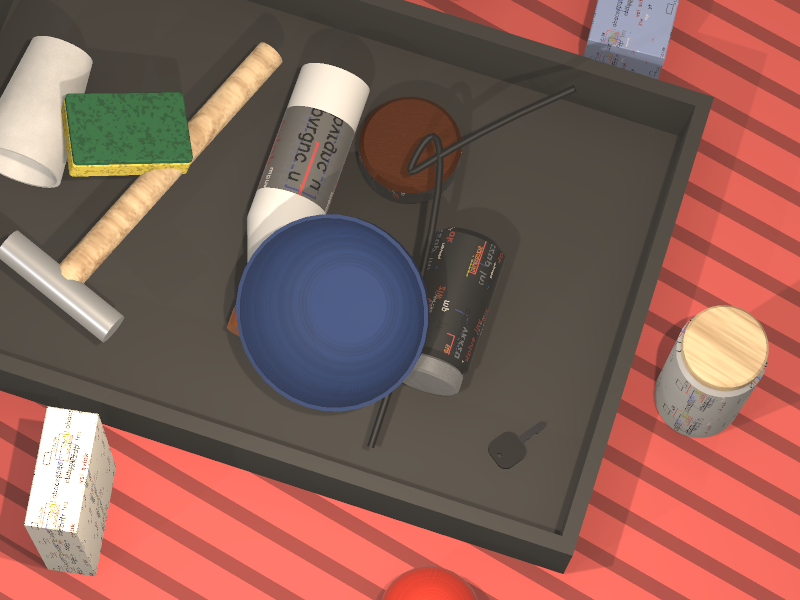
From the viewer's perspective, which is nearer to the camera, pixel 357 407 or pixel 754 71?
pixel 357 407

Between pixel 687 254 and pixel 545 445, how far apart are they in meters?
0.205

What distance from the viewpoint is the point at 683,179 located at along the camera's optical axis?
200.3 cm

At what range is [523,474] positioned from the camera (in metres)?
2.000

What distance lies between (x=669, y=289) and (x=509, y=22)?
27.1 centimetres

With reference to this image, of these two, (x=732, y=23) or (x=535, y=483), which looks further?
(x=732, y=23)

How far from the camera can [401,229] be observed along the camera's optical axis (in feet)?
6.753

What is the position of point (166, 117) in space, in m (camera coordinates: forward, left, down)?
(2.009, 0.189, -0.148)

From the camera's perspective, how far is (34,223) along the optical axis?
80.67 inches

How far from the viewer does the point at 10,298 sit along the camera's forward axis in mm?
2029

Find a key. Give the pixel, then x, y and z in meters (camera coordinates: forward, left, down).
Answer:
[511, 446], at (2.003, -0.090, 0.118)

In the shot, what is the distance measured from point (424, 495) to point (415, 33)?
1.316 ft

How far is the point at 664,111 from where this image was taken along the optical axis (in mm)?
2053

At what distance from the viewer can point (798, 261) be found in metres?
2.065

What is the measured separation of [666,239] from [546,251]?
0.116m

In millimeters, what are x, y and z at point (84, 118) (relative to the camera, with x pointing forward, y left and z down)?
(1988, 253, -145)

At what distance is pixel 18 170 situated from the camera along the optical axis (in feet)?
6.751
